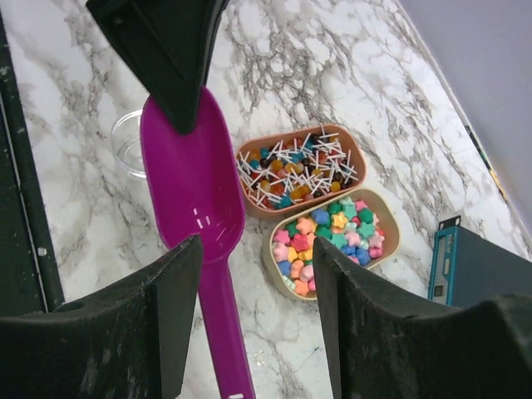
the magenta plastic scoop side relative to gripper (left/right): Left
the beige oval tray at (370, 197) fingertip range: 352 millimeters
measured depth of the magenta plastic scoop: 229 millimeters
